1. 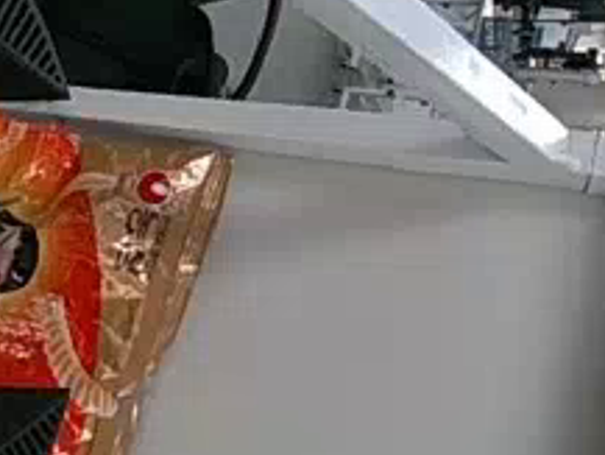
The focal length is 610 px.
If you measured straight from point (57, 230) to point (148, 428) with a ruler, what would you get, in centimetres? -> about 8.4 centimeters
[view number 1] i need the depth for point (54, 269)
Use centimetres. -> about 21.4 centimeters
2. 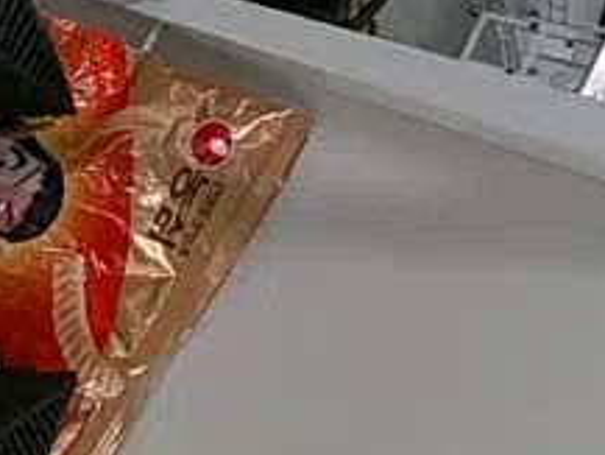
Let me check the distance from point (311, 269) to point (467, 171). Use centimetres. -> about 5.6 centimeters
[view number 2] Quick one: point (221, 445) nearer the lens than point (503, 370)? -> no
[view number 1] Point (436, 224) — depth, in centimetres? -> about 22.1 centimeters
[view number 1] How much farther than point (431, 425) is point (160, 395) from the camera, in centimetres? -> about 3.2 centimeters
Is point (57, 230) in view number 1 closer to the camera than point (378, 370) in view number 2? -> no
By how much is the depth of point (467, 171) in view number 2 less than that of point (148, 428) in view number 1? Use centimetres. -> 5.1 centimeters
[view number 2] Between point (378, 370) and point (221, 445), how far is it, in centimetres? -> about 5.6 centimeters
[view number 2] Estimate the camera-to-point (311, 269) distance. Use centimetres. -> about 19.2 centimeters
